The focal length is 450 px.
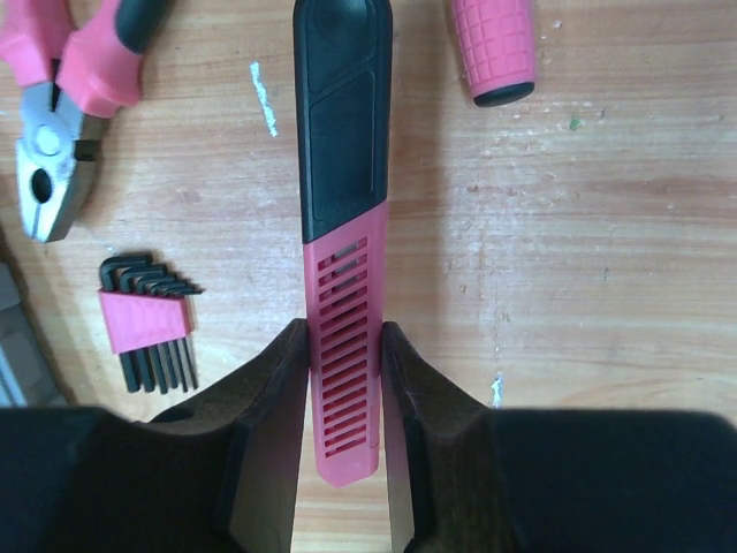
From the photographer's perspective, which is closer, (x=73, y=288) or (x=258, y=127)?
(x=258, y=127)

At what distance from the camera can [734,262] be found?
15.5cm

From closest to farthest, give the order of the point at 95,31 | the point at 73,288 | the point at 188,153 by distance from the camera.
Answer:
the point at 95,31 → the point at 188,153 → the point at 73,288

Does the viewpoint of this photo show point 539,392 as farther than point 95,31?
Yes

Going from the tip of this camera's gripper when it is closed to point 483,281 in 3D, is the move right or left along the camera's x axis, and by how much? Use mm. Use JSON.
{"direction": "right", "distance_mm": 51}

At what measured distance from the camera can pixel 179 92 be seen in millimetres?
163

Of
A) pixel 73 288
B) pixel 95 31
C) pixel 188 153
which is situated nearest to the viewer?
pixel 95 31

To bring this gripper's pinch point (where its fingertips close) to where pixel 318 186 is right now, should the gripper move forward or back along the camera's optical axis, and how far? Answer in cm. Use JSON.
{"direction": "back", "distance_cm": 3.0}

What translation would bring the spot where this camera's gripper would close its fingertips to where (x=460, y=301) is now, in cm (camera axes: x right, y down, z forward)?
(4.3, -0.9, 2.2)

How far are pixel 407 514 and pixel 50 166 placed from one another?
16.8 centimetres

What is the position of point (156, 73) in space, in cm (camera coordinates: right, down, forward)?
(-7.7, -7.3, 16.3)

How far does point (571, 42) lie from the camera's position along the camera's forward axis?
0.14m

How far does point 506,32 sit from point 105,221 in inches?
6.41

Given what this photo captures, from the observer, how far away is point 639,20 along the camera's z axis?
13.9 centimetres

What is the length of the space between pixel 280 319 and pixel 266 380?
0.09 m

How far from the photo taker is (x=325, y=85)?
11.0 centimetres

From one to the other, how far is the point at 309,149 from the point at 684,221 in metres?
0.13

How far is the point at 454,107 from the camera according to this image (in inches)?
6.03

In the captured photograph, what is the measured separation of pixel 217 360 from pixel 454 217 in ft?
0.38

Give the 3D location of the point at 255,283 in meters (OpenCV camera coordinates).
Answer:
(-0.044, 0.004, 0.180)

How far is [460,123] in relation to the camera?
0.506ft

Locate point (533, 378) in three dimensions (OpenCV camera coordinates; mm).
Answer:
(66, 41, 175)

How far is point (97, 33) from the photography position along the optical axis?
0.14 m

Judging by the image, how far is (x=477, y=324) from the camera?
0.17m

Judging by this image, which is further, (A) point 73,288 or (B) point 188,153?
(A) point 73,288

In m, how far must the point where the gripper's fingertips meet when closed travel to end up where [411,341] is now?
0.04

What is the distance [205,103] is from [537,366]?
160 mm
